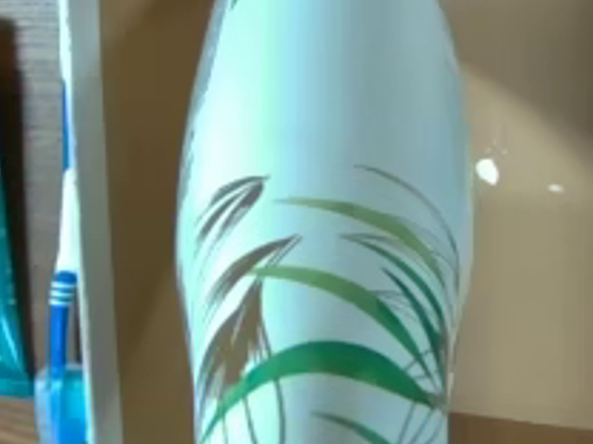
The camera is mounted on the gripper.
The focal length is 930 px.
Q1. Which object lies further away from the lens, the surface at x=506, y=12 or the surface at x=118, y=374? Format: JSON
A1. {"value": "surface at x=506, y=12"}

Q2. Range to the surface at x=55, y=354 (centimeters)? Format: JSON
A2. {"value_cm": 34.0}

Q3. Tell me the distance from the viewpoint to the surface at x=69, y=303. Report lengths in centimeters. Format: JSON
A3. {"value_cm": 33.6}

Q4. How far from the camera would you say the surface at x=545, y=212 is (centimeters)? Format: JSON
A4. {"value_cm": 27.2}

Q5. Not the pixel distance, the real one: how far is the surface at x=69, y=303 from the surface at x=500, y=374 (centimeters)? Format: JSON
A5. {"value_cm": 15.3}

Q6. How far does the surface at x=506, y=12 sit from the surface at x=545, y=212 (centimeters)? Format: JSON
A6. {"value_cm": 6.0}

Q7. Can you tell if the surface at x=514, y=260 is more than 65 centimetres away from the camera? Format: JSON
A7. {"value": false}

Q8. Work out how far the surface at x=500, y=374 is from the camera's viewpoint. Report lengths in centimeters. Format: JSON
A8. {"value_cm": 28.7}

